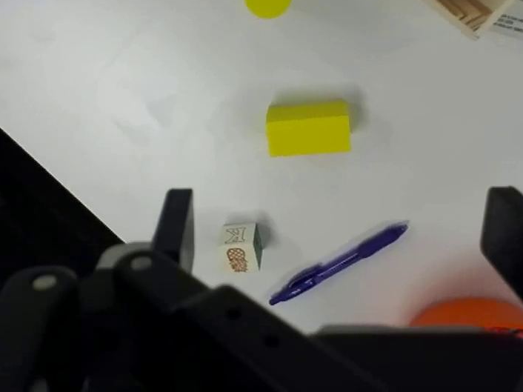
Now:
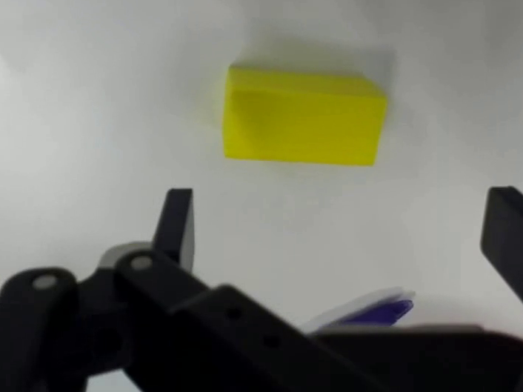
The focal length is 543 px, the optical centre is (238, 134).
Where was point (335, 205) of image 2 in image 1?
[346, 173]
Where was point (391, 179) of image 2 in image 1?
[376, 154]
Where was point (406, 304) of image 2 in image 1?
[403, 227]
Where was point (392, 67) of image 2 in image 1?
[360, 92]
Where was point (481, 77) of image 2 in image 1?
[415, 90]
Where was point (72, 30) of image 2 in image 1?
[187, 102]
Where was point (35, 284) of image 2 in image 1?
on the gripper
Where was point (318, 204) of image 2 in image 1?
[336, 174]
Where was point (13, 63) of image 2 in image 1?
[162, 122]
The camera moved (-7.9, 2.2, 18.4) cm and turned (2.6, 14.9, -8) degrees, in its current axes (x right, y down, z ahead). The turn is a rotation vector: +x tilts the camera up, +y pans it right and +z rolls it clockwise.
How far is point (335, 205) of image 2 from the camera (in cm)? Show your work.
In image 1: (346, 173)
Lens distortion: small
Without the rotation = (346, 173) rotated by (-2.6, -14.9, 8) degrees = (196, 202)
Parallax in x = 196 - 335 = -139 px
Pixels from centre = 196 - 238 = -42 px
Depth = (focal length * move right - pixels from centre * move ahead) / parallax = (543 * (-7.9) - (-42) * 18.4) / (-139) = (-4289.7 - (-772.8)) / (-139) = -3516.9 / (-139) = 25.3 cm
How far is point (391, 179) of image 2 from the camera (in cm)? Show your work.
In image 1: (376, 154)
Lens distortion: small
Without the rotation = (376, 154) rotated by (-2.6, -14.9, 8) degrees = (227, 187)
Parallax in x = 227 - 391 = -164 px
Pixels from centre = 227 - 238 = -11 px
Depth = (focal length * move right - pixels from centre * move ahead) / parallax = (543 * (-7.9) - (-11) * 18.4) / (-164) = (-4289.7 - (-202.4)) / (-164) = -4087.3 / (-164) = 24.9 cm
